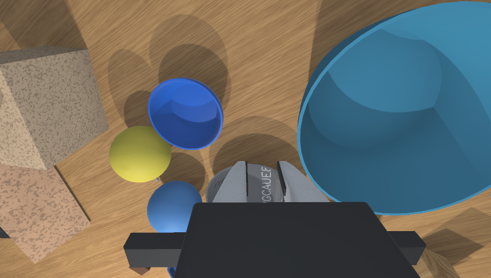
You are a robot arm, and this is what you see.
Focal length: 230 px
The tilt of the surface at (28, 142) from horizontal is 0°.
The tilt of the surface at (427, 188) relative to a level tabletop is 82°.
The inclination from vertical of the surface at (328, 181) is 7°.
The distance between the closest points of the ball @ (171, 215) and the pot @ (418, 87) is 15.6 cm.
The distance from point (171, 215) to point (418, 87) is 29.6 cm.
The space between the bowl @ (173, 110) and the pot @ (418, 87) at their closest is 7.7 cm.
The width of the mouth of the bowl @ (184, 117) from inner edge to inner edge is 7.7 cm.
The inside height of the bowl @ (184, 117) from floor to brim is 2.8 cm.
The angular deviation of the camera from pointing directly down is 30°.
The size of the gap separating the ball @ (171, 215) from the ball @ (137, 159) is 1.8 cm.
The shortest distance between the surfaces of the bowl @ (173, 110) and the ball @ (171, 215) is 5.9 cm.
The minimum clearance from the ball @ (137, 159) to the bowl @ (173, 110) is 0.5 cm.
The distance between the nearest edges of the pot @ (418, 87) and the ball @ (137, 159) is 15.1 cm.
